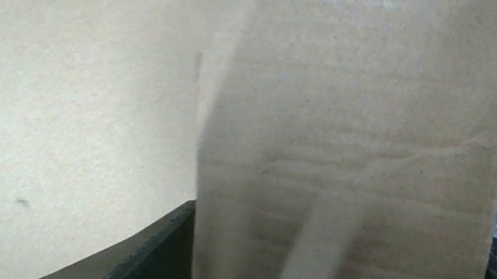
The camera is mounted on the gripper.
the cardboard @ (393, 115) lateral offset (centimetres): right 1.6
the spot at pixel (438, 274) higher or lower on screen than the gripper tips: lower
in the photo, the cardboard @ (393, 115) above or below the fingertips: above
